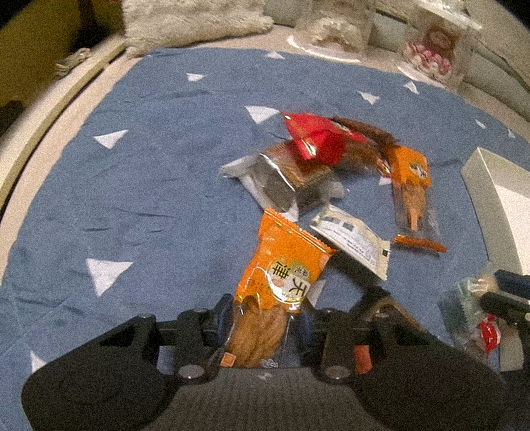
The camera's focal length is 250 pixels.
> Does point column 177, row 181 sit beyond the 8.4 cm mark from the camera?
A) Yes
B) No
A)
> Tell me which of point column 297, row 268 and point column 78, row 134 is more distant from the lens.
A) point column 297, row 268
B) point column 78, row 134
B)
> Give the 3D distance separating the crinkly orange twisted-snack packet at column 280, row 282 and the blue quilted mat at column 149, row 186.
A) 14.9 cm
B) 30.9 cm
A)
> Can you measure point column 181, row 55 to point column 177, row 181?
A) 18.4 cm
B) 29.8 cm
B)
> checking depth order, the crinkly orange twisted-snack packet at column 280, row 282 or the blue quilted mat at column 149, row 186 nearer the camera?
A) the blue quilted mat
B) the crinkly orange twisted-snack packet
B)
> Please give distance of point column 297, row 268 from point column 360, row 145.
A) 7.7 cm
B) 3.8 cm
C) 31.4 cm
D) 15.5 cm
D)
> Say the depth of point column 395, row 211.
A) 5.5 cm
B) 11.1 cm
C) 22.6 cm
C)
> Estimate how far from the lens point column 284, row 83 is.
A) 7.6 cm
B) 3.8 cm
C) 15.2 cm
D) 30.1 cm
D)
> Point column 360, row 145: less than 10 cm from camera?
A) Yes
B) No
B)
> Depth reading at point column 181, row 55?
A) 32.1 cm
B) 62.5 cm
A)
